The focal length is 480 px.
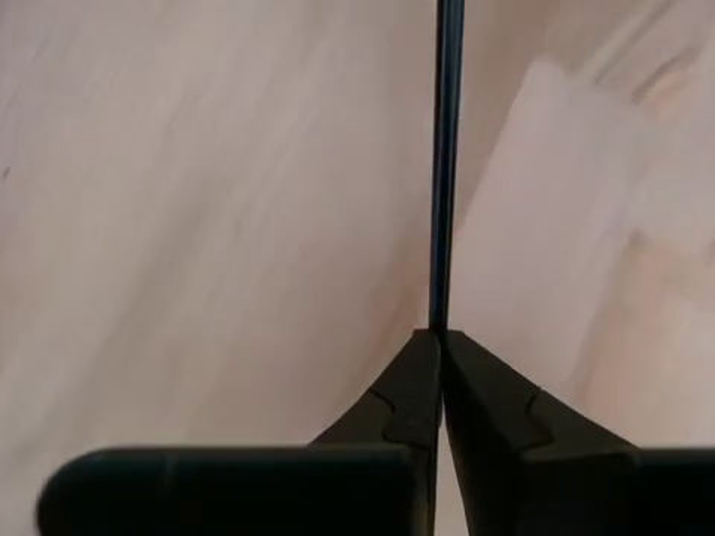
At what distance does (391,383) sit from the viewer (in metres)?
0.078

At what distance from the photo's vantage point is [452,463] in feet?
0.427

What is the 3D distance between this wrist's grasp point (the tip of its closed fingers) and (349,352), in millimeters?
33

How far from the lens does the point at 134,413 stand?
13.0 cm

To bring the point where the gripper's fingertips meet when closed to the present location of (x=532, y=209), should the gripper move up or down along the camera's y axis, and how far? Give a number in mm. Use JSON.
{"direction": "up", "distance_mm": 37}

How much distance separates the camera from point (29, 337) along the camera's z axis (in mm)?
130

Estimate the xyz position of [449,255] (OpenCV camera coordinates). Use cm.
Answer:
(2.6, -0.4, 13.5)

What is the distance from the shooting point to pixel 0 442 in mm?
128

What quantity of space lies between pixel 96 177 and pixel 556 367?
13.7 cm

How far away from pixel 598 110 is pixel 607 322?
0.208ft

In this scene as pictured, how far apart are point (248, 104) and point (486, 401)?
0.342ft

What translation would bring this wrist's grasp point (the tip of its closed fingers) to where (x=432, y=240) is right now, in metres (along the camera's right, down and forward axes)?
(0.002, -0.028, 0.027)

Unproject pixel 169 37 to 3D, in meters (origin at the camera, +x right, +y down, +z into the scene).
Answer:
(-0.051, -0.063, 0.136)

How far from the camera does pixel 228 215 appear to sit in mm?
134

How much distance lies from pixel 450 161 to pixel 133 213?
0.287ft

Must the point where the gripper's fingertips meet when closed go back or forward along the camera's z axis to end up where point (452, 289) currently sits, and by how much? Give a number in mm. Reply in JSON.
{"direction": "forward", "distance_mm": 27}

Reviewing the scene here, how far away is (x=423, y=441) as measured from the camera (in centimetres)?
6.1

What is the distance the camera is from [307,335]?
13.3 cm

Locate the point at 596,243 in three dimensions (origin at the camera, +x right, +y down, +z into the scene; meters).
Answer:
(0.071, -0.007, 0.137)

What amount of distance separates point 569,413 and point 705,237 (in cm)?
11.0

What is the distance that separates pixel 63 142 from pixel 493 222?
0.118m

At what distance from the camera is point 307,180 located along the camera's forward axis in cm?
13.5
